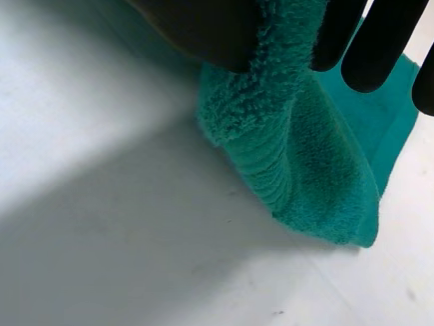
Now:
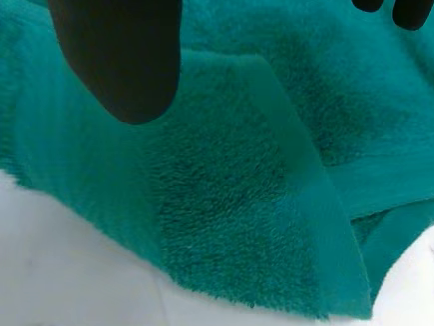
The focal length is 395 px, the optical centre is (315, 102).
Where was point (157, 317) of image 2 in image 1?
[325, 284]
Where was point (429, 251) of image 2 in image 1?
out of view
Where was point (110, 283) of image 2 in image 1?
[293, 276]
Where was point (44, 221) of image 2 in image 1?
[241, 255]
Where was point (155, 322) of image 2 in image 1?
[326, 287]
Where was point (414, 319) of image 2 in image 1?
out of view
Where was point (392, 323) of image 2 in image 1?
out of view
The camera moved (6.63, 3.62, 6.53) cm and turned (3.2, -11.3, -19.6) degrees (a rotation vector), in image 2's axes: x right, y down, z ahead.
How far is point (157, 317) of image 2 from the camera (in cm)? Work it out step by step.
In image 1: (325, 284)
Lens distortion: small
Corrected for the turn = (325, 284) rotated by (-3.2, 11.3, 19.6) degrees = (335, 319)
Disparity in x = 335 - 157 = 178 px
Pixels from centre = 335 - 315 = 20 px
Depth = (focal length * move right - pixels from centre * move ahead) / disparity = (395 * 6.63 - 20 * 6.53) / 178 = (2618.85 - 130.6) / 178 = 2488.25 / 178 = 14.0 cm
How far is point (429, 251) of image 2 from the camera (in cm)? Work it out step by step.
In image 1: out of view, so can't triangulate
Estimated depth ~ 23.3 cm
